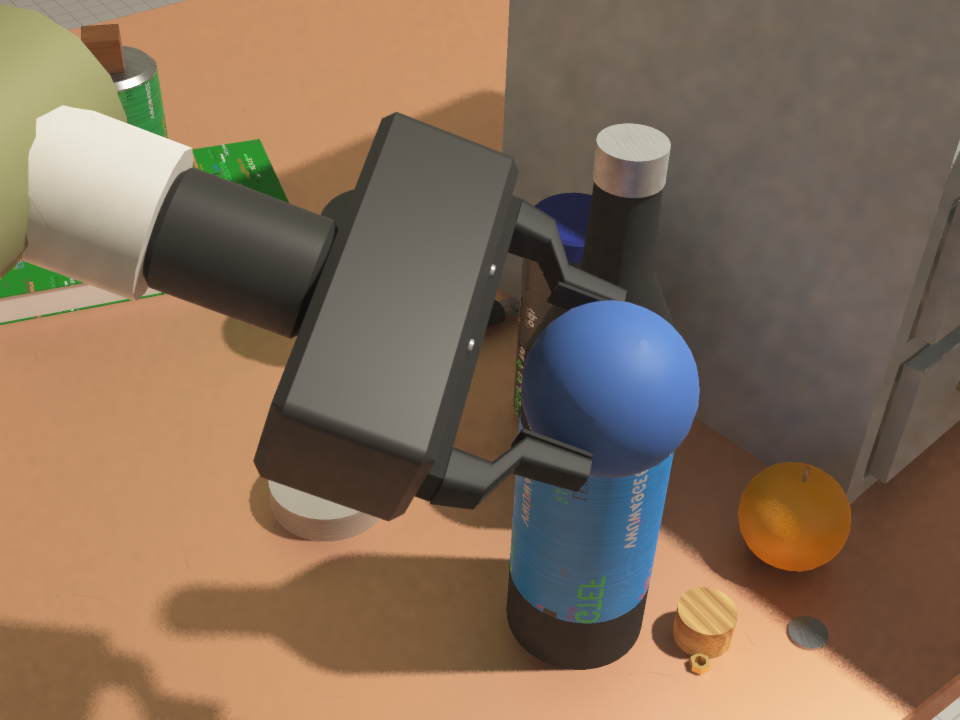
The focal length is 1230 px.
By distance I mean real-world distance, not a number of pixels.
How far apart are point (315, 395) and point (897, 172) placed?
36.6 cm

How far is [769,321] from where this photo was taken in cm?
73.3

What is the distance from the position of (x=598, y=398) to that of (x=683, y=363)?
0.04 m

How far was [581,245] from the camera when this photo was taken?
702 mm

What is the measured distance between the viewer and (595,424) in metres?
0.43

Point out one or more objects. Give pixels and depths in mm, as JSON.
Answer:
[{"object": "coin", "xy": [808, 632], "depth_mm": 685}, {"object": "ball", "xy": [612, 386], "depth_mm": 425}]

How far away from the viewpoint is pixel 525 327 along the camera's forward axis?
0.76 metres

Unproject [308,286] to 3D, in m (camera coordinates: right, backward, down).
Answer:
(-0.059, -0.422, -0.025)

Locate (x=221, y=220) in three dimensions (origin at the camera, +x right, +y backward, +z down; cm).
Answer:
(-8.8, -41.9, -4.7)

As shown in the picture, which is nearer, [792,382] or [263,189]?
[792,382]

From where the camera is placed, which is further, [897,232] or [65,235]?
[897,232]

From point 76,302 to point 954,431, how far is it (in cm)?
61.3

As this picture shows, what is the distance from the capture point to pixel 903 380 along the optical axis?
708 mm

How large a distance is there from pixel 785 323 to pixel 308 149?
1.643 ft

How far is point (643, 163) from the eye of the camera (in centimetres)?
48.8

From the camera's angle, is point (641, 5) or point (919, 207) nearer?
point (919, 207)

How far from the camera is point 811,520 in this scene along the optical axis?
2.242 feet

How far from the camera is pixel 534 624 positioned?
653 millimetres
